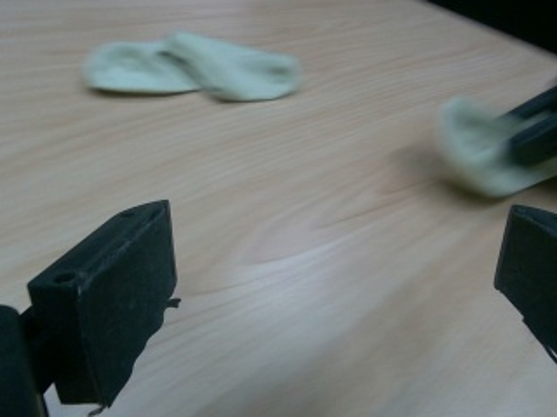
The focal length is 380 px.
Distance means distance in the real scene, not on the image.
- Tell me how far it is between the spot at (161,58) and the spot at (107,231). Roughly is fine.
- Close to 218 mm.
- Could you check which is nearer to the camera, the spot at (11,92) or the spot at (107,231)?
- The spot at (107,231) is closest.
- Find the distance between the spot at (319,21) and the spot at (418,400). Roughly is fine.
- Best guess: 404 mm.
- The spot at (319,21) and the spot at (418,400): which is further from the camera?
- I think the spot at (319,21).
